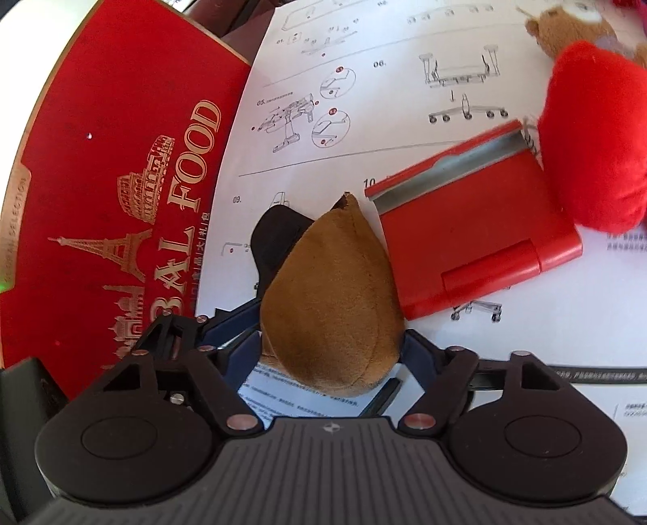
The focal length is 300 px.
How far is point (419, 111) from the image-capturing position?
0.17m

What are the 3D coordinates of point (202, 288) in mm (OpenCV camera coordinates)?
(-119, 24, 262)

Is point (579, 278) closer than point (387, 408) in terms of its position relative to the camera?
Yes

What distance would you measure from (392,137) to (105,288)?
0.25m

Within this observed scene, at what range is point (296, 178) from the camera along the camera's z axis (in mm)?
223

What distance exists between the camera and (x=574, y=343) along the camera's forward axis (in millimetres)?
108

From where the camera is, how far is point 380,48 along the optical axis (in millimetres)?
201

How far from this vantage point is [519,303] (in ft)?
0.42

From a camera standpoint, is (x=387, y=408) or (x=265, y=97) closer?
(x=387, y=408)

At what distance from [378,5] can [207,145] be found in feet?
0.73

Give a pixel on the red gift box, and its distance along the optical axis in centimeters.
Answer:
(121, 181), 19.8 centimeters

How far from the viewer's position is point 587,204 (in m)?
0.09

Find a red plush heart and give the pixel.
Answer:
(595, 141)

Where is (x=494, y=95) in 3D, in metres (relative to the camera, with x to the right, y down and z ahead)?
(0.101, -0.104, 0.148)

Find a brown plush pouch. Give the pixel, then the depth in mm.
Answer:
(332,306), 138 mm

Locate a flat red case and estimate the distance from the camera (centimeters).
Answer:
[473, 242], 13.5 centimeters

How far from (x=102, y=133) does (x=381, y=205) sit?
0.726ft

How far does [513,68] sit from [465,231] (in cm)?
12.4

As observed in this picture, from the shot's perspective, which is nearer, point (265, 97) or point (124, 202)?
point (124, 202)

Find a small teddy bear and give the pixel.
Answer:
[566,24]

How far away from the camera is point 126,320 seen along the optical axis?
0.21 meters

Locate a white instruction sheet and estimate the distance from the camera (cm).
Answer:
[404,101], 18.2 cm

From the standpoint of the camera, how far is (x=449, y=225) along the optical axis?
0.14m
